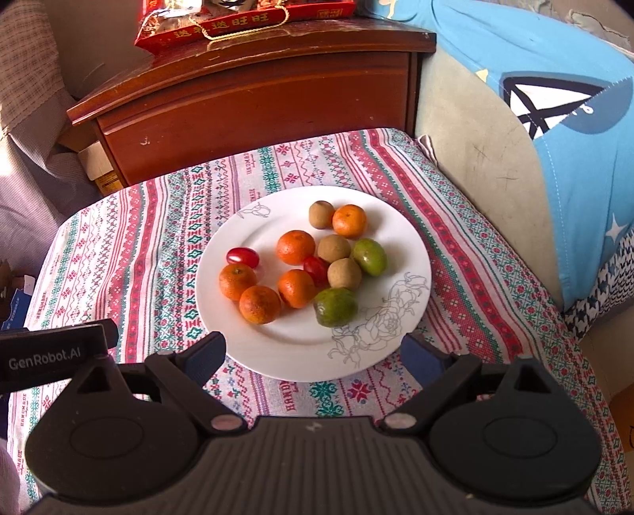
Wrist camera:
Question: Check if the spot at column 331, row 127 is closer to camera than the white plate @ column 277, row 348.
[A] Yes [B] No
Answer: B

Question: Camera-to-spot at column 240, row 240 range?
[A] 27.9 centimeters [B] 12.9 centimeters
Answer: A

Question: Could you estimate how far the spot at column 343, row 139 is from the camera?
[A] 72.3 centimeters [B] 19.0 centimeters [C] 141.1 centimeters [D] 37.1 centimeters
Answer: D

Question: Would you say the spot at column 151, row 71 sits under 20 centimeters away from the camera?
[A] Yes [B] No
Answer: B

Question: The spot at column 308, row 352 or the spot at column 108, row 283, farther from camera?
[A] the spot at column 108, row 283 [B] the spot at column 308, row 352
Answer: A

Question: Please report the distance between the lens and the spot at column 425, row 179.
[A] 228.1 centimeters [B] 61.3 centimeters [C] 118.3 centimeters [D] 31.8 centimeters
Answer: D

